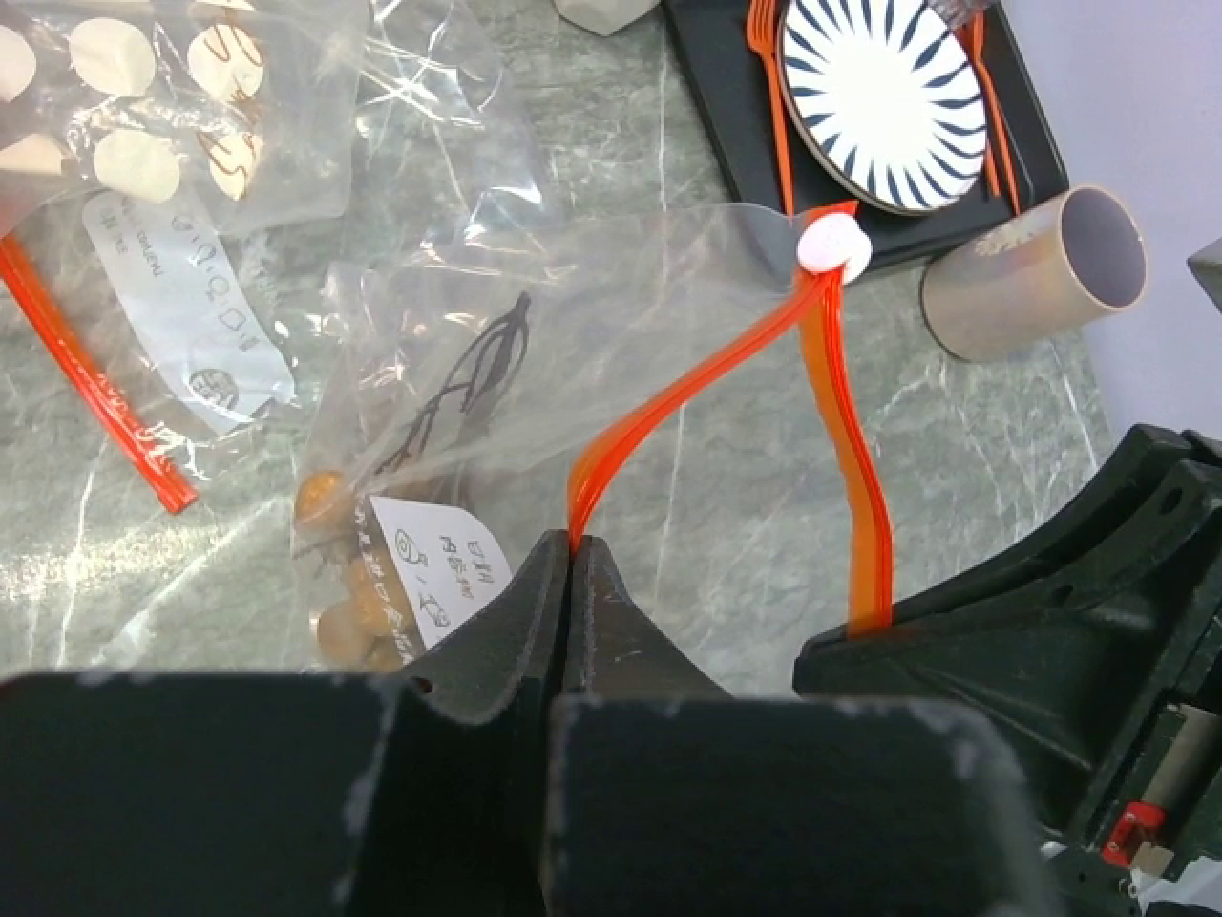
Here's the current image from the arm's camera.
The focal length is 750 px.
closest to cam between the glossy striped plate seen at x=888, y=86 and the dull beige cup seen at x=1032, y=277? The dull beige cup is closest.
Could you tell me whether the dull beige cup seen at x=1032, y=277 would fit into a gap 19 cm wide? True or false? True.
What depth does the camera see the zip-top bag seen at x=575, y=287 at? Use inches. 17.6 in, roughly.
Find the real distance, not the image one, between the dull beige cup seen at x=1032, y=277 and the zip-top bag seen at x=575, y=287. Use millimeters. It comes to 295 mm.
